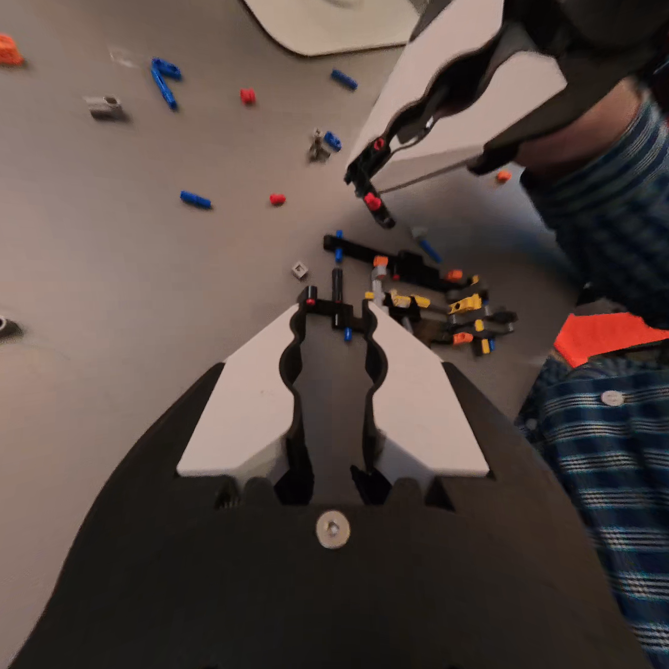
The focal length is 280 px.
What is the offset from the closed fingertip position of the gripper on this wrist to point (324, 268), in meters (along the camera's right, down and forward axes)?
(-0.007, -0.031, 0.044)

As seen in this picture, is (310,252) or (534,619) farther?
(310,252)

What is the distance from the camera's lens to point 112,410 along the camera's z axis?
128 millimetres

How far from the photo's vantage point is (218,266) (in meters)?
0.165

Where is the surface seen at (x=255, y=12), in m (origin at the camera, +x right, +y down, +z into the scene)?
(-0.061, -0.249, 0.218)

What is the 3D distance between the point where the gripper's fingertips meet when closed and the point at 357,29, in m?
0.304

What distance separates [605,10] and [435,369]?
0.170 metres

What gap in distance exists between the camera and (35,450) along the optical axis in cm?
11.5

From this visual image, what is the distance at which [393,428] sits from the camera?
7.2 centimetres

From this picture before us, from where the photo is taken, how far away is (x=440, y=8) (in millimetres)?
130

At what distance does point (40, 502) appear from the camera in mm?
112

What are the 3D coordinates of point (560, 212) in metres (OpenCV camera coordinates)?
(0.194, -0.105, 0.241)

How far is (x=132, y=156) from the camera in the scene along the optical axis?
15.8cm

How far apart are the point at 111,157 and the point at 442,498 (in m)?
0.216

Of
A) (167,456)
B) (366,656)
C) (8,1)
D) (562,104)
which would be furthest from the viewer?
(8,1)

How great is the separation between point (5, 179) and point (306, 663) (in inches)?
8.32

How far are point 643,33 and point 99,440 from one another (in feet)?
0.948

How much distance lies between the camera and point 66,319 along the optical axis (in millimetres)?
129

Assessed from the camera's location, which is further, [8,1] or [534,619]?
[8,1]

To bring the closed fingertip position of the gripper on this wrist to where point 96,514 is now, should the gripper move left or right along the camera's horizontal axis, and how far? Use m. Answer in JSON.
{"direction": "left", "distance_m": 0.047}

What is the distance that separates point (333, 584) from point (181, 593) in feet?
0.075

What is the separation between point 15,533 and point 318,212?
22.2 cm

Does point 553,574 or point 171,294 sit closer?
point 553,574

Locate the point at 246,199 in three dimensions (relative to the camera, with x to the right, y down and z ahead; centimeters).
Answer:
(-5.7, -8.8, 18.3)

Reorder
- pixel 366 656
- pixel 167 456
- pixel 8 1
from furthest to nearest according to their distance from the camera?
1. pixel 8 1
2. pixel 167 456
3. pixel 366 656

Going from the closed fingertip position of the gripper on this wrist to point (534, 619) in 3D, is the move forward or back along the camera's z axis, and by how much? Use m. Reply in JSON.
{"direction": "back", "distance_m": 0.112}

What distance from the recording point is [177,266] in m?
0.155
